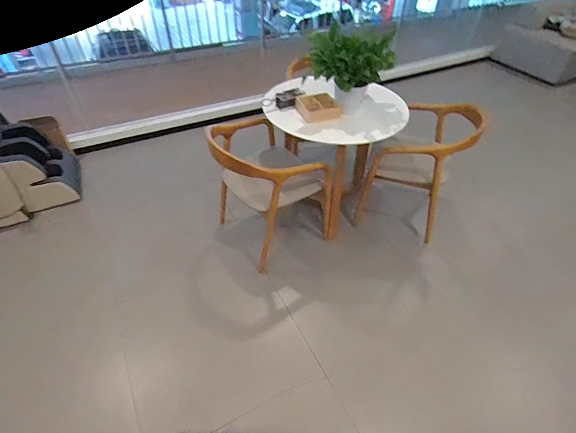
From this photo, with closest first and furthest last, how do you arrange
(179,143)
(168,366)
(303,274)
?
1. (168,366)
2. (303,274)
3. (179,143)

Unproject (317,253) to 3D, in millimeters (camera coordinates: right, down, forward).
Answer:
(195, 239, 2183)

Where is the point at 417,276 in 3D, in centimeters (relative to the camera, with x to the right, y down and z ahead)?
(74.3, 34.3, 191.9)

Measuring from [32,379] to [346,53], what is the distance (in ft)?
7.129

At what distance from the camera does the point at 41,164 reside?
2.105 m

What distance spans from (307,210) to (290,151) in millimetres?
399

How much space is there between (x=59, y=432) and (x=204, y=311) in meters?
0.778

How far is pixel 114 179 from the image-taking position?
2.415 meters

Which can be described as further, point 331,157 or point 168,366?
point 331,157

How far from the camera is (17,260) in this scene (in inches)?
83.20

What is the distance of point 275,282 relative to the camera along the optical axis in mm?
1937

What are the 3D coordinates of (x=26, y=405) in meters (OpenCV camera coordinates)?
(-1.213, 0.872, 1.546)

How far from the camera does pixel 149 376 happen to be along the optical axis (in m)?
1.572

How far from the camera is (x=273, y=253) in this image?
2.040m

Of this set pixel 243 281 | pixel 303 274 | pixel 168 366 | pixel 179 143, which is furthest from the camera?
pixel 179 143

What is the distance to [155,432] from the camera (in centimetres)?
137.4

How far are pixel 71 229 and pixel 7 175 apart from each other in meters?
0.477

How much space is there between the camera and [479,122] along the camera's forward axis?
2011 mm

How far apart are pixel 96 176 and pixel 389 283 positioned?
84.70 inches

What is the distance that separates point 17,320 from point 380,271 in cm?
212.4

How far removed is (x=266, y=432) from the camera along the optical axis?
138.8 cm

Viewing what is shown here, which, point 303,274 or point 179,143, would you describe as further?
point 179,143
